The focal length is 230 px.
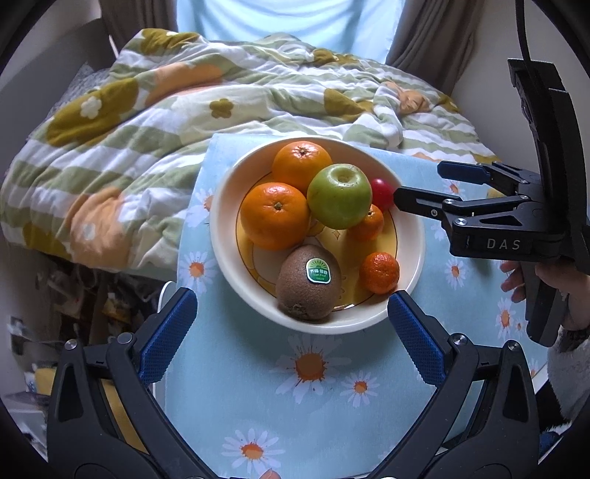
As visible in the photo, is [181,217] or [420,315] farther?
[181,217]

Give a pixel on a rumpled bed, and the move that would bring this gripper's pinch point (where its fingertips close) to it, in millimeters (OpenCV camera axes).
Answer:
(129,129), offset (-438, -290, 320)

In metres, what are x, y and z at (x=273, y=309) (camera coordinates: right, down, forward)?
(-0.014, 0.061, 0.155)

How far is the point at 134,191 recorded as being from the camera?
1.407 feet

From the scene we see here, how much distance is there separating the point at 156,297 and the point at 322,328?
25.89 inches

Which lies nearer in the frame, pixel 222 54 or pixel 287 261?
pixel 287 261

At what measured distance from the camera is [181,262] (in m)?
0.19

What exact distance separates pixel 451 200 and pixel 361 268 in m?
0.09

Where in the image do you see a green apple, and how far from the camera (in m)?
(339,195), 0.160 m

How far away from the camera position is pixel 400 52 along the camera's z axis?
3.127ft

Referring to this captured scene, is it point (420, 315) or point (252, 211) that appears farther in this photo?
point (252, 211)

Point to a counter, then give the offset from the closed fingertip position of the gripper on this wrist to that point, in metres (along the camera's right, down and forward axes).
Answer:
[332,405], offset (0.033, 0.120, 0.016)

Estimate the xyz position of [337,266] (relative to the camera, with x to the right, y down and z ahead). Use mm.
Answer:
(34, 32, 173)

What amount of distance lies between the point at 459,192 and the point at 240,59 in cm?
75.3

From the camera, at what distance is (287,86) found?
24.08 inches

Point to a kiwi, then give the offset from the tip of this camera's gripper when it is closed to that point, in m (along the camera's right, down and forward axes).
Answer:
[308,282], offset (0.010, 0.004, 0.020)

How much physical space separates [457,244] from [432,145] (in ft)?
2.29

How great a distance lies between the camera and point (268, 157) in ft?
0.76

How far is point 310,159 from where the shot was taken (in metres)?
0.20

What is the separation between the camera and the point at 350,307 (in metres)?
0.18

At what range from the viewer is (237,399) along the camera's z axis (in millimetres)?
142
